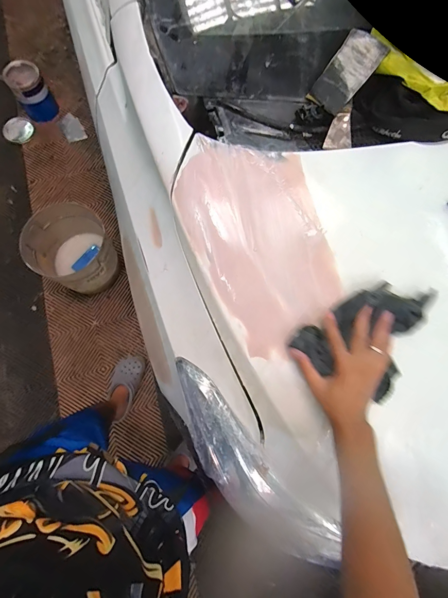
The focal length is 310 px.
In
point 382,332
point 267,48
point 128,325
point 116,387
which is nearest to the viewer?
point 382,332

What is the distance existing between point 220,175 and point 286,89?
20.8cm

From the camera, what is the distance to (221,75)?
529 mm

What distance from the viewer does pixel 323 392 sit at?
447 millimetres

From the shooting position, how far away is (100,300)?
4.690 feet

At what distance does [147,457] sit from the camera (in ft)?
4.156

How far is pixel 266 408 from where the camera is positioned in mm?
521

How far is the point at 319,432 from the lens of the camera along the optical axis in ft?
1.627

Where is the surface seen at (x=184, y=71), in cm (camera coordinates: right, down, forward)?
(-6.8, -39.1, 52.7)

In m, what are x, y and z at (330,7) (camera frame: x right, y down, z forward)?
(0.177, -0.482, 0.509)

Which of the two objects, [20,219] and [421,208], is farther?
[20,219]

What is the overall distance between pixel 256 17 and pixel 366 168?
307 mm

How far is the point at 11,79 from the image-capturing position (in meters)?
1.532

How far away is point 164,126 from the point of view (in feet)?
1.640

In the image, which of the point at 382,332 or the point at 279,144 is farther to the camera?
the point at 279,144

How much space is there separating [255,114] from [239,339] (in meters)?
0.401

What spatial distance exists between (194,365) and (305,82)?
1.770 ft

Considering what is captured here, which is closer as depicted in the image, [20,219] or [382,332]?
[382,332]

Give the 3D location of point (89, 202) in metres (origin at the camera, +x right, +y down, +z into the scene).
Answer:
(-0.689, -0.493, 1.577)

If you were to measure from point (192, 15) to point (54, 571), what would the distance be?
2.482ft

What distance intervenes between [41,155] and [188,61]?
1.463 meters

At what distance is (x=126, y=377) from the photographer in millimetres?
1297

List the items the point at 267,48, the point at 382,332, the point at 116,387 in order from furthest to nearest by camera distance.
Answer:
the point at 116,387 → the point at 267,48 → the point at 382,332
